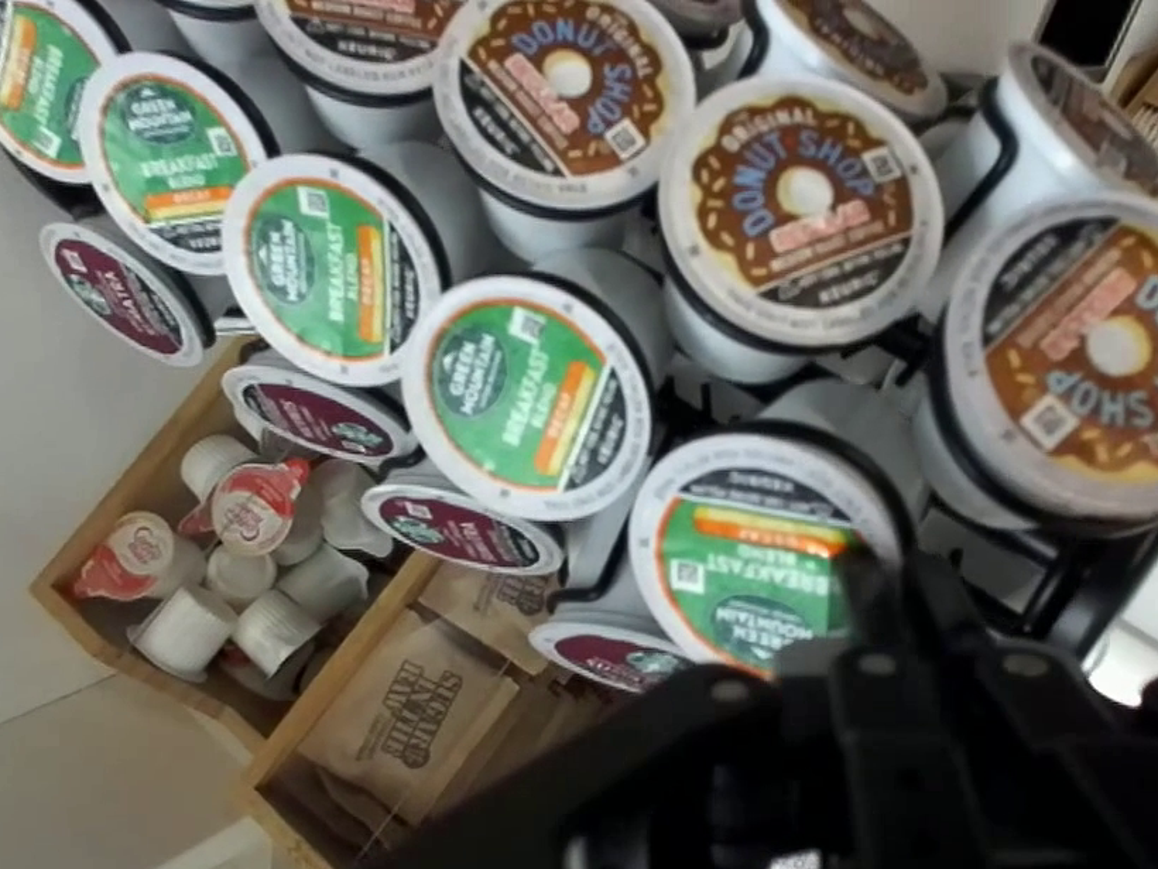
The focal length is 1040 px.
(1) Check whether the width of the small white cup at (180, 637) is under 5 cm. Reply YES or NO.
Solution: YES
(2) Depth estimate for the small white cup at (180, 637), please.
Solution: 403 mm
